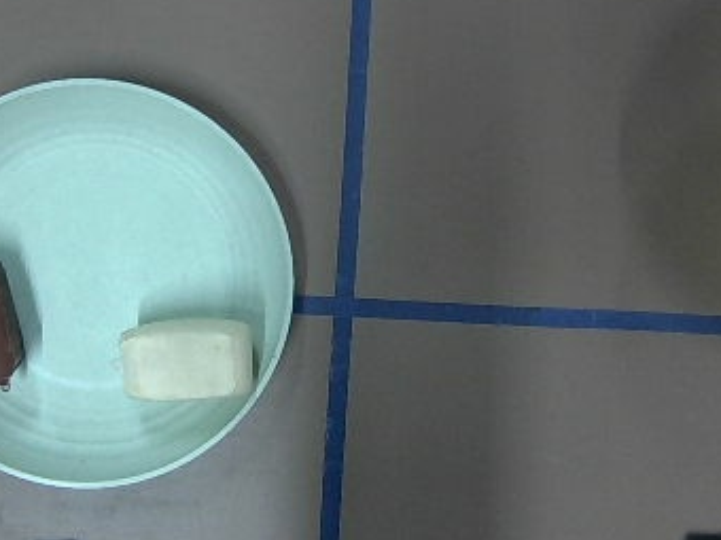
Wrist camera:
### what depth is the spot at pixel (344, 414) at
51.5 centimetres, roughly.

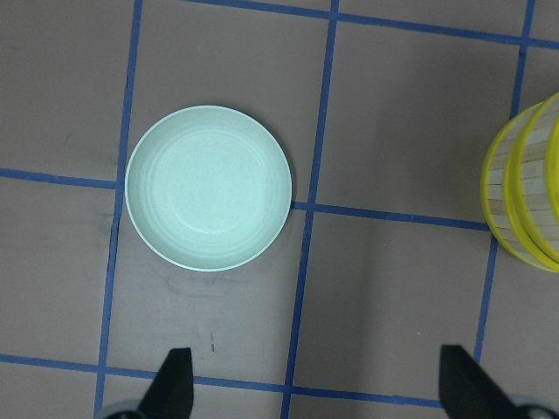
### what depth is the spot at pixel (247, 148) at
50.8 centimetres, roughly.

